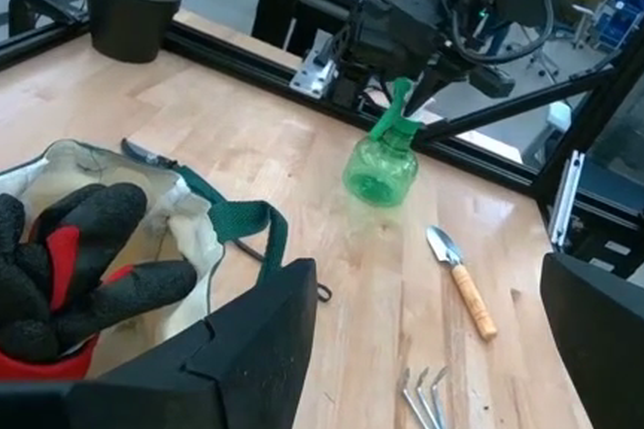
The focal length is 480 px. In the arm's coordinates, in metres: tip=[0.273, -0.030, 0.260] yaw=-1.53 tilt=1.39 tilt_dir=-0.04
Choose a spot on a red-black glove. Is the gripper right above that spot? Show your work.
Red-black glove: at (49, 273)
Going straight down, the gripper lands: below the picture
Gap right in the picture: about -0.122 m
Gap up in the picture: about 0.091 m
Picture right, in the arm's axes = (cos(yaw), sin(yaw)) = (cos(-1.53), sin(-1.53)) = (0.041, -0.999)
Picture up, in the arm's axes = (-sin(yaw), cos(yaw)) = (0.999, 0.041)
Move = gap right * picture right + gap up * picture up = -0.122 * (0.041, -0.999) + 0.091 * (0.999, 0.041) = (0.086, 0.126) m
Goal = tip + move = (0.273, -0.030) + (0.086, 0.126) = (0.359, 0.096) m
Length of the move = sqrt(0.086^2 + 0.126^2) = 0.153 m
Lined up (within 0.02 m)? 0.153 >= 0.02, so no
